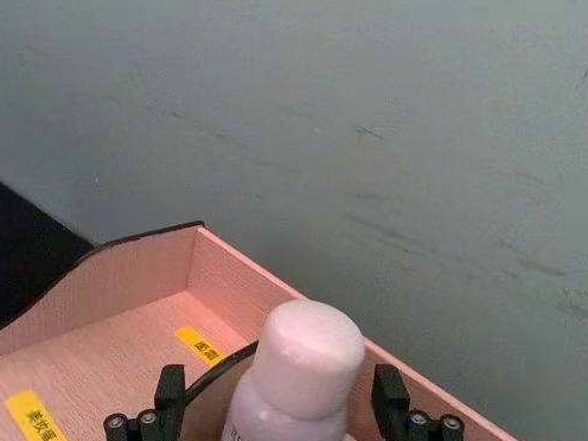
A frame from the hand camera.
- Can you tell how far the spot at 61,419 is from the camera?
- 8.6 inches
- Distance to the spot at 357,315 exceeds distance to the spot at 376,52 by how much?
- 2.1 inches
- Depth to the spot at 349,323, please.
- 6.5 inches
